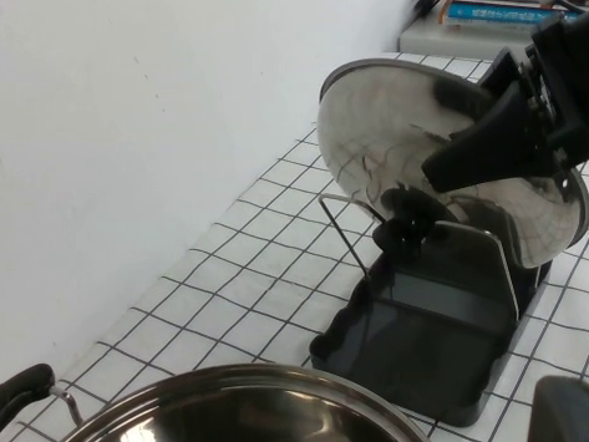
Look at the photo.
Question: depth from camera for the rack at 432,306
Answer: 64.5 cm

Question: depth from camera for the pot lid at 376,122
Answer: 47.6 cm

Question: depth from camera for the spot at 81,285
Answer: 60.9 cm

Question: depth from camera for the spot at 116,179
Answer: 61.4 cm

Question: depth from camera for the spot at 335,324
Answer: 63.2 cm

